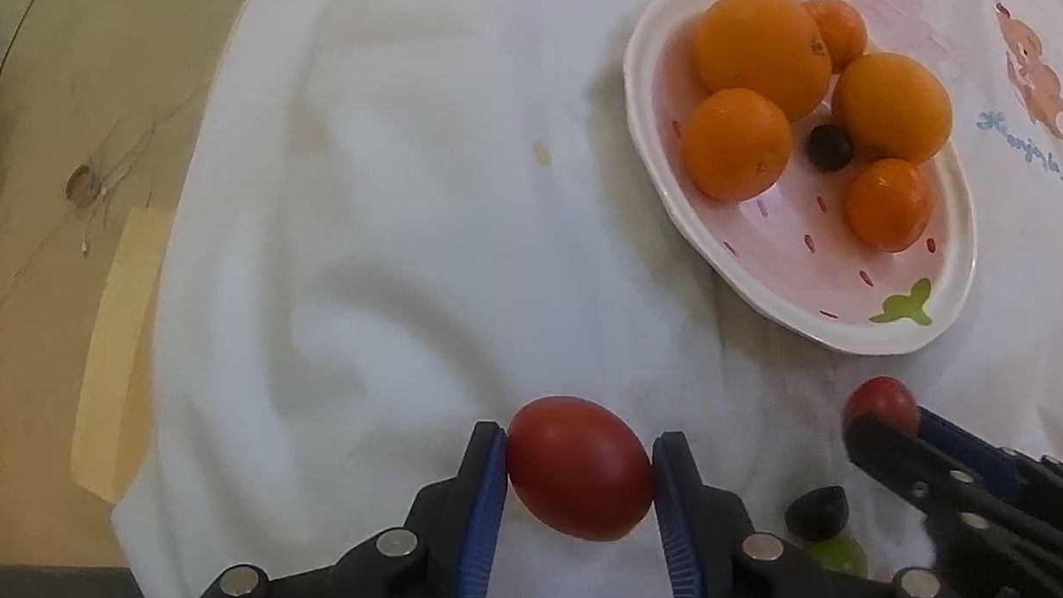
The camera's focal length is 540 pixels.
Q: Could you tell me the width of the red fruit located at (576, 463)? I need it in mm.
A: 38 millimeters
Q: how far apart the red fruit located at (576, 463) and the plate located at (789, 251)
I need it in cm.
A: 15.2 centimeters
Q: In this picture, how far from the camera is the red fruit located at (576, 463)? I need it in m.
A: 0.112 meters
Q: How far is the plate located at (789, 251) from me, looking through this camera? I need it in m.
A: 0.218 meters
